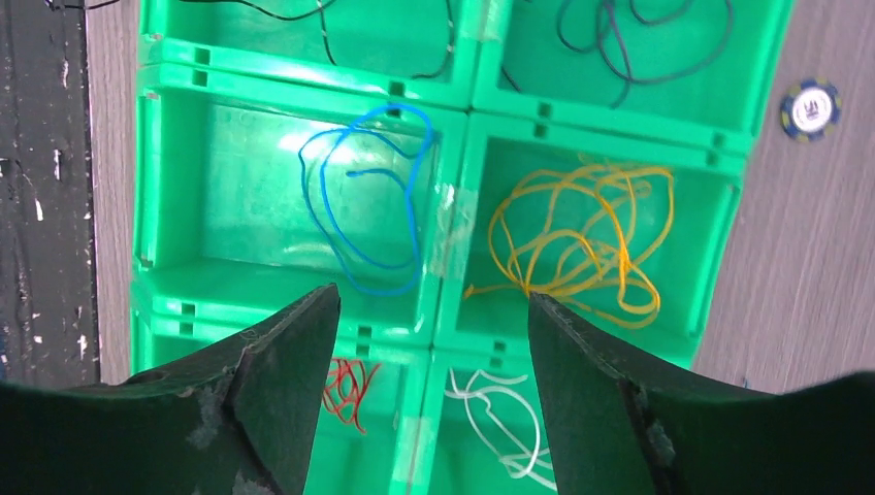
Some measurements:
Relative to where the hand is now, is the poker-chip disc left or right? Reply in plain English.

Aligning the TCP with the poker-chip disc requires a shift to the right.

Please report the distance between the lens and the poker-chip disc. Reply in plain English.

The depth of the poker-chip disc is 293 mm.

